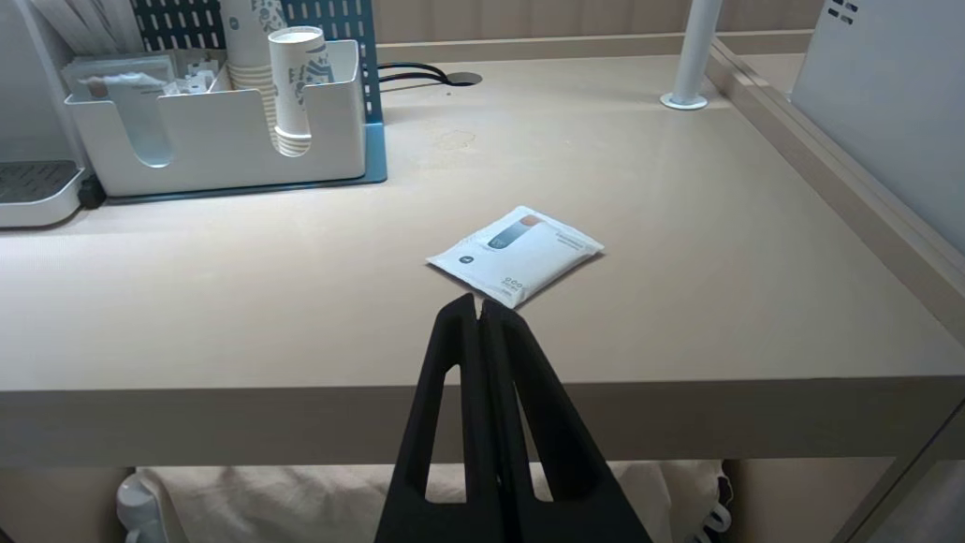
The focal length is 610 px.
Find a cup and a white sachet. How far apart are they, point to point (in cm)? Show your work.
Cup: pixel (301, 68), depth ≈ 59.5 cm
White sachet: pixel (526, 249), depth ≈ 54.6 cm
Difference in the image plane ≈ 28.0 cm
Depth difference = 59.5 - 54.6 = 4.9 cm
Distance = √(difference in the image plane² + depth difference²) = √(28.0² + 4.9²) = 28.4 cm
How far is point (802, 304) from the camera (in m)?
0.483
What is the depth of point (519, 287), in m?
0.503
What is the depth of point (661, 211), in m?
0.597
